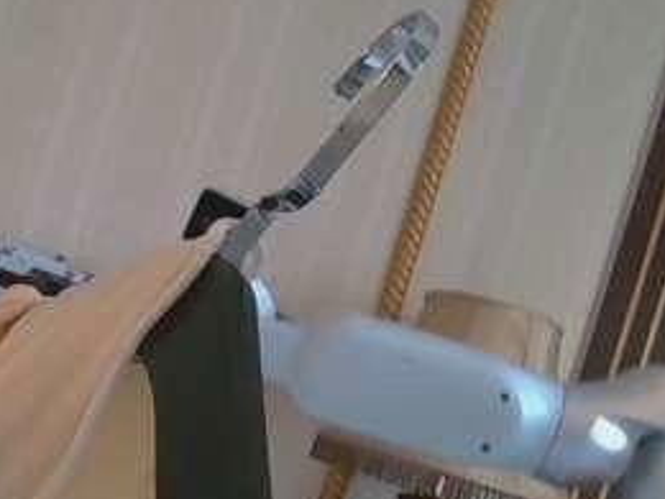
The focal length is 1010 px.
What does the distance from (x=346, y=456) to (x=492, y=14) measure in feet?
3.056

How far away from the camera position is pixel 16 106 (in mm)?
1954

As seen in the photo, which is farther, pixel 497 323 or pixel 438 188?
pixel 438 188

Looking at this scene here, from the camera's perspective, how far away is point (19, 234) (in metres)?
1.908

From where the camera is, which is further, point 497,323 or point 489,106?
point 489,106

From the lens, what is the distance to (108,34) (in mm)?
2001

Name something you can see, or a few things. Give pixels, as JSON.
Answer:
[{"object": "hanger", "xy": [297, 190]}]

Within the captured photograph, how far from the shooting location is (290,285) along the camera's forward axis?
6.427ft

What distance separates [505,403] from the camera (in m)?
0.662

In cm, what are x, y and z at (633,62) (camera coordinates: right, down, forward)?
(55.7, -34.2, 210.6)

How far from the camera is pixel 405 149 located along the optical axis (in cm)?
202.7

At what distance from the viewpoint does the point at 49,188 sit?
6.337 ft

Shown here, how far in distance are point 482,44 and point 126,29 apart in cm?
68.2

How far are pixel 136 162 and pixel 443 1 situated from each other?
669mm

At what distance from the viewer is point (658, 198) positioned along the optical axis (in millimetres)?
2044

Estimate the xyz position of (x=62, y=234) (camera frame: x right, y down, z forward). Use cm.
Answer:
(-51.9, -3.3, 192.1)

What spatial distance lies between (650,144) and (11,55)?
123.0cm
